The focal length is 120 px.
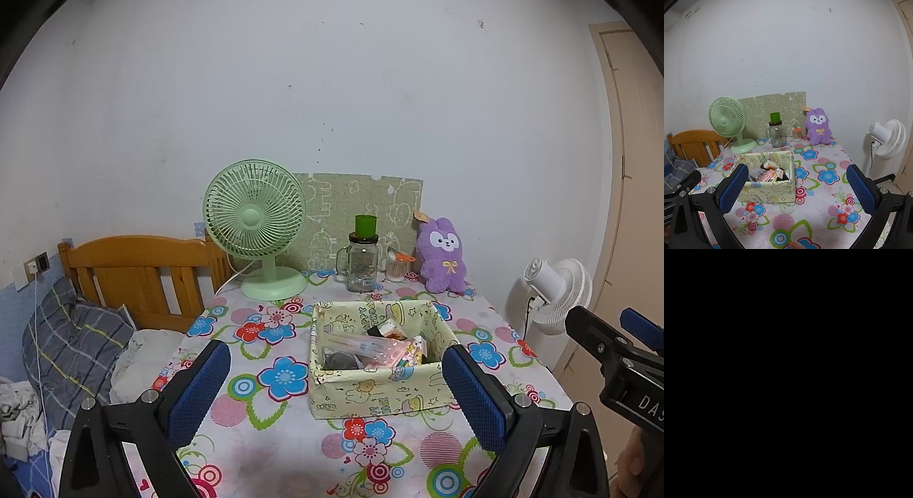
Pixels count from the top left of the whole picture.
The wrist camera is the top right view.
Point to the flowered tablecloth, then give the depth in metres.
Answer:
[829,193], 0.303 metres

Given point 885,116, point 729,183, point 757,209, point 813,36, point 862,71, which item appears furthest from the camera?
point 885,116

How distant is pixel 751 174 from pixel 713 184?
22.0 centimetres

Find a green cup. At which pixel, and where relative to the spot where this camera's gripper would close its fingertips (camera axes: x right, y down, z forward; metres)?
[774,116], offset (-0.081, -0.082, 0.482)

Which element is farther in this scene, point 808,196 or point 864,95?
point 864,95

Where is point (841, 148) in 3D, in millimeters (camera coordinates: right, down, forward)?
(270, 119, 553)

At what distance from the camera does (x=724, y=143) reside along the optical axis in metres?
0.765

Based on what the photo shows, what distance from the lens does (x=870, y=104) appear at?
27.01 inches

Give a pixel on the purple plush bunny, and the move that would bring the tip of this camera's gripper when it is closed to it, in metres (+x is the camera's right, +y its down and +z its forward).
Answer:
[818,126], offset (0.149, -0.035, 0.496)

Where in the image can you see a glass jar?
(777, 134)

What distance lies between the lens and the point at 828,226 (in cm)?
19.6

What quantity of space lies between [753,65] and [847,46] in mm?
616

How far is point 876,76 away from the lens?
0.622 metres

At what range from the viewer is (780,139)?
627 mm

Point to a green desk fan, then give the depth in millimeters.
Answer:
[727, 120], 518 millimeters

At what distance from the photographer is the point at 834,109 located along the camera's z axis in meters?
0.713

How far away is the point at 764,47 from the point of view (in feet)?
1.998

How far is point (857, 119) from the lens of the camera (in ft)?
2.373

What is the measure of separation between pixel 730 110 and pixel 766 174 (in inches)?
13.62

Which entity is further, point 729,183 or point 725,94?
point 725,94

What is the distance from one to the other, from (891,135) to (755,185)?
2.552 ft

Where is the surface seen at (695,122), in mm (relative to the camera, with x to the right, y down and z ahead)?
(-778, -30, 765)
